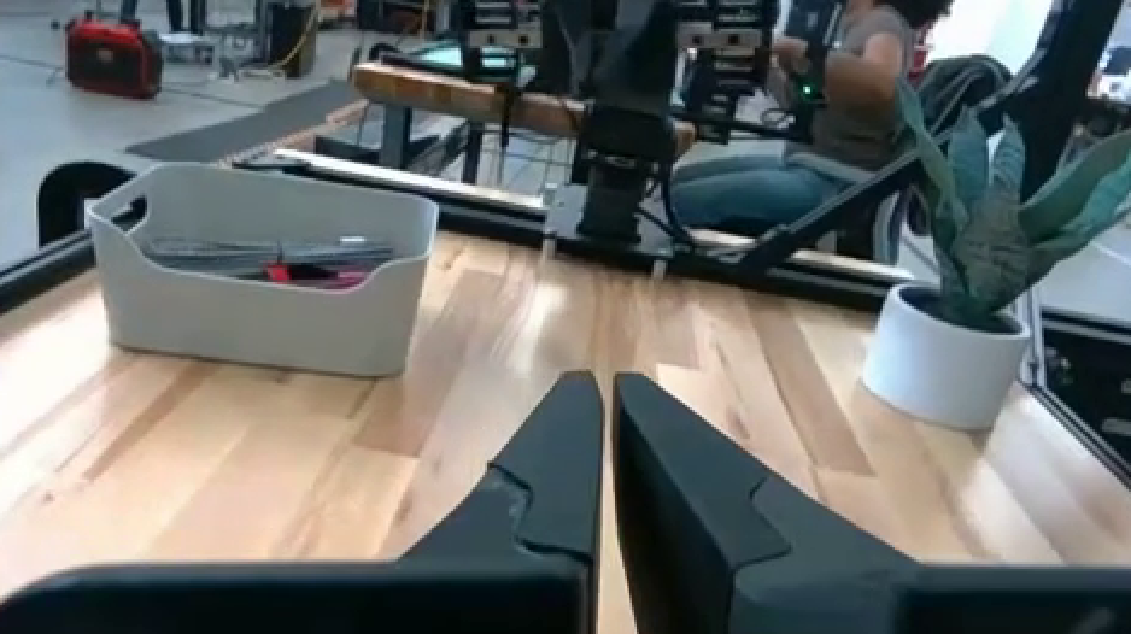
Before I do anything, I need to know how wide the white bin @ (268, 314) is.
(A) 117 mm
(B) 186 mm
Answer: (B)
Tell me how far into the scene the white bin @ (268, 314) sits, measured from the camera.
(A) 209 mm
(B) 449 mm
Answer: (B)
